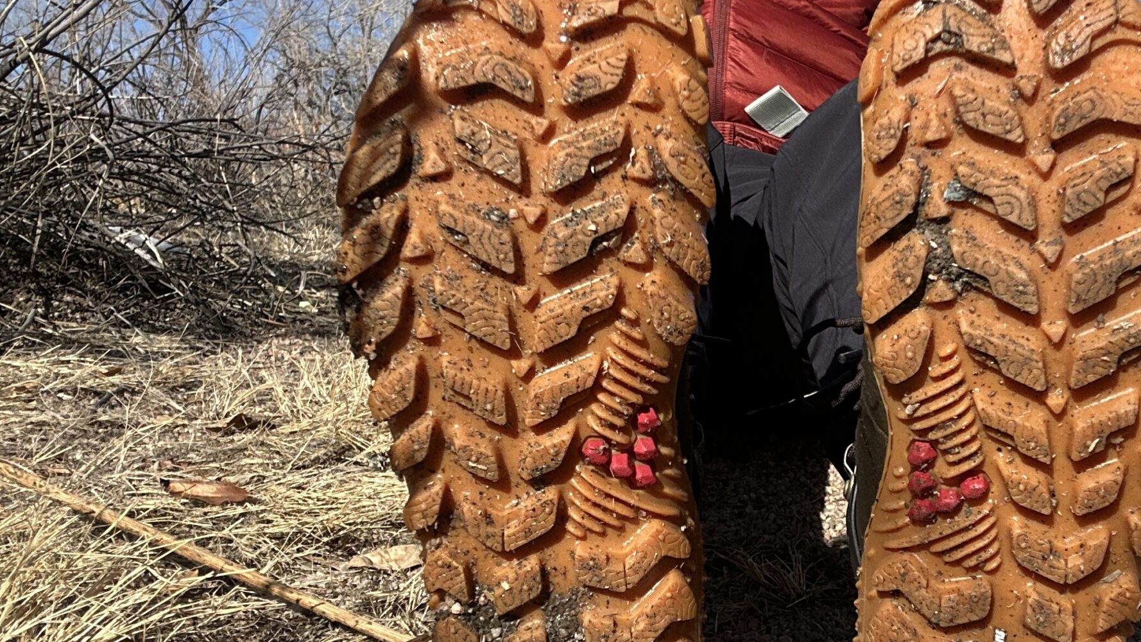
From the look of it, the surface at (582, 181) is 88.9 centimeters from the camera.
The black trousers @ (787, 276) lie at roughly 118.2 centimeters from the camera.
The Euclidean distance from the surface at (502, 519) to the black trousers @ (787, 276) measures 35.2 centimeters.
The surface at (519, 66) sits 87.9 centimeters from the camera.
The range from the camera to the surface at (502, 519) is 91.9 centimeters.
The scene depth at the surface at (921, 41) is 88.0 centimeters.
A string stretched from the surface at (519, 66) to the surface at (921, 41) would measure 22.6 centimeters.
